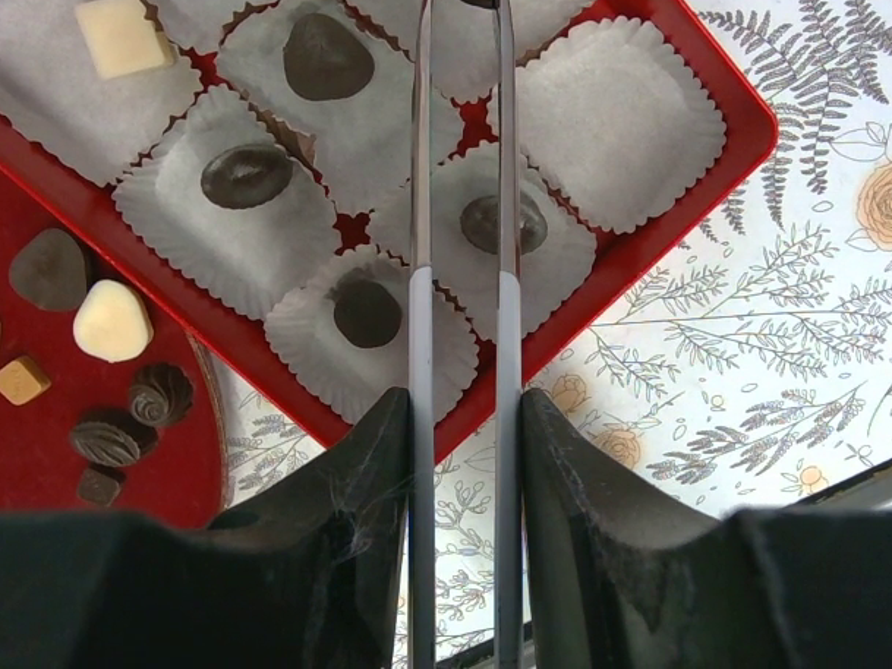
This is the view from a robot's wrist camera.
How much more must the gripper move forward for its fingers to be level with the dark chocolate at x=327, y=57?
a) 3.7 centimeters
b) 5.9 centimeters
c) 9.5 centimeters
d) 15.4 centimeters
d
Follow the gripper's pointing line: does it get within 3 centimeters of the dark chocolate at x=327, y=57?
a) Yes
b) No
b
